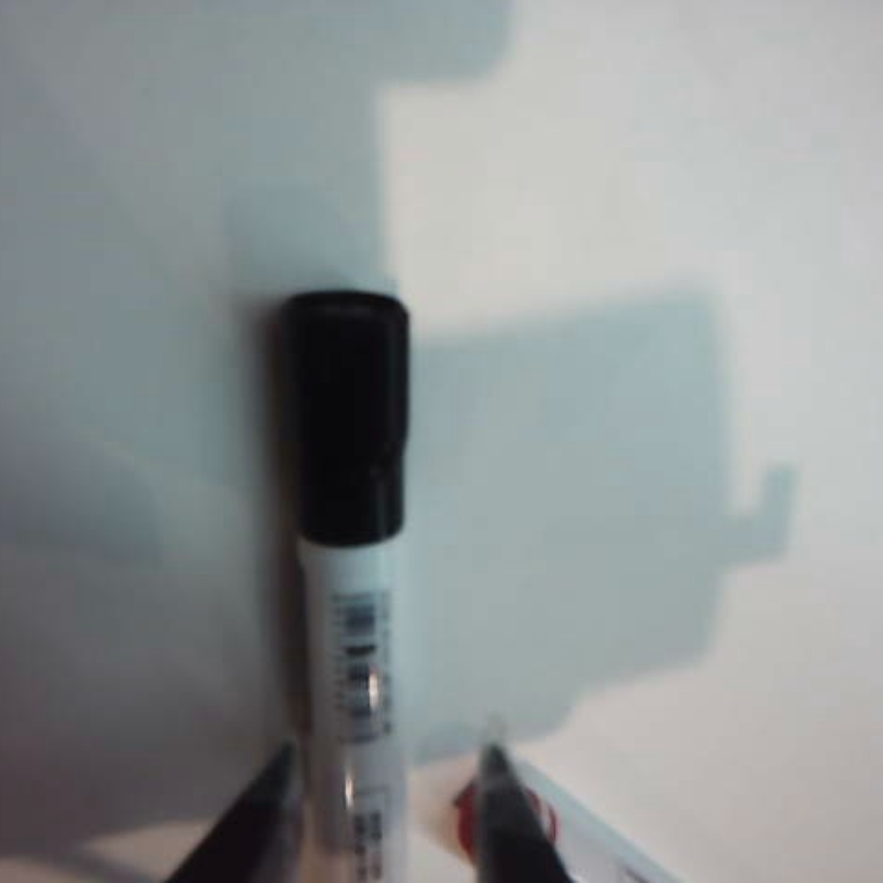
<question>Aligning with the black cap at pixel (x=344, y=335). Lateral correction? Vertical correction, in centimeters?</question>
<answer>Move 0.7 centimetres to the left and 4.2 centimetres up.</answer>
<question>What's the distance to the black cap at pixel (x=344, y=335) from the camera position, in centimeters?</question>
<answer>10.0 centimetres from the camera.</answer>
